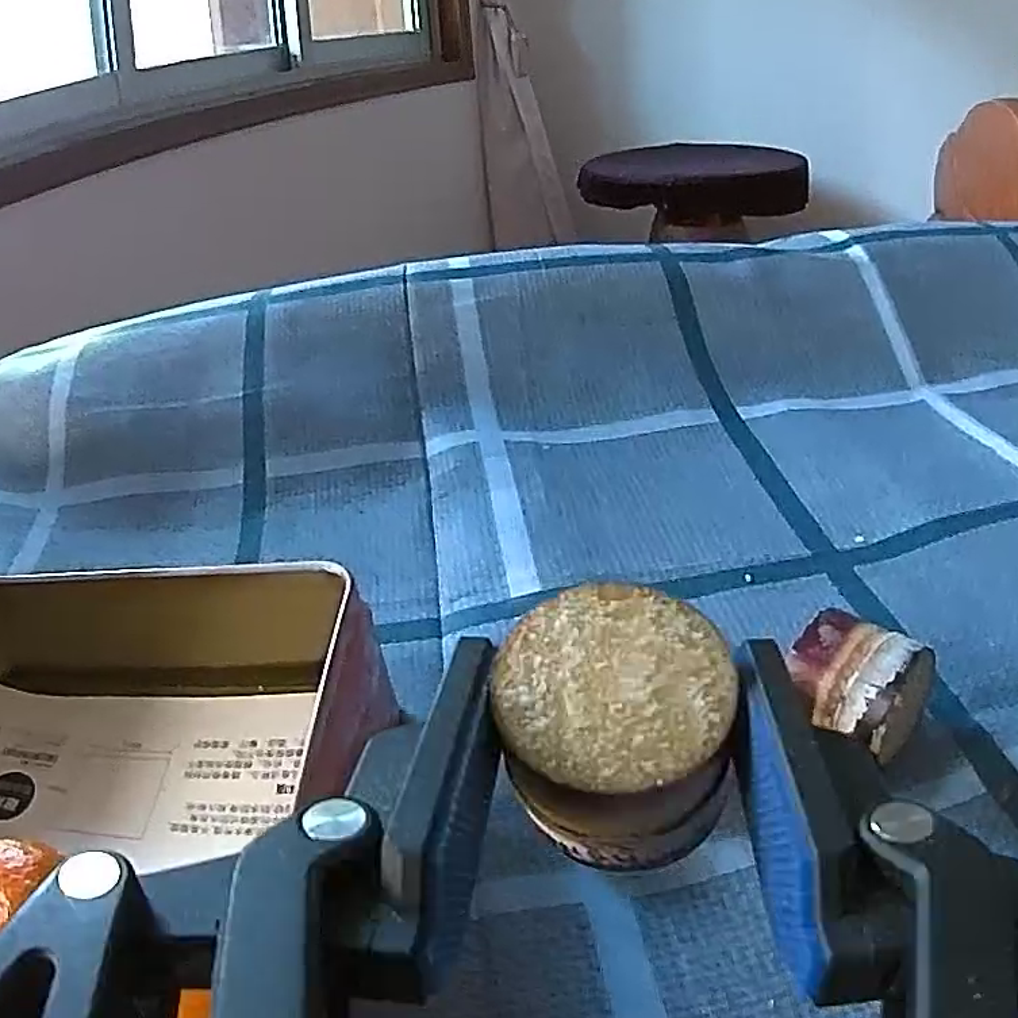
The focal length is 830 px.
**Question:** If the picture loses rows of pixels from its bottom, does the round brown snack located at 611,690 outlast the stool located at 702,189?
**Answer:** No

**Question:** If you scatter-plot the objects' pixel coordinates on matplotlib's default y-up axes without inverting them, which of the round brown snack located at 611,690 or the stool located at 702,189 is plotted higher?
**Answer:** The round brown snack

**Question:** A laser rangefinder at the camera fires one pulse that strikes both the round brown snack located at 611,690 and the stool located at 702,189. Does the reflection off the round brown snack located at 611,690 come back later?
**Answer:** No

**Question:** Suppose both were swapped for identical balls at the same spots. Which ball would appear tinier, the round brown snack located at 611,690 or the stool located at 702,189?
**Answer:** The stool

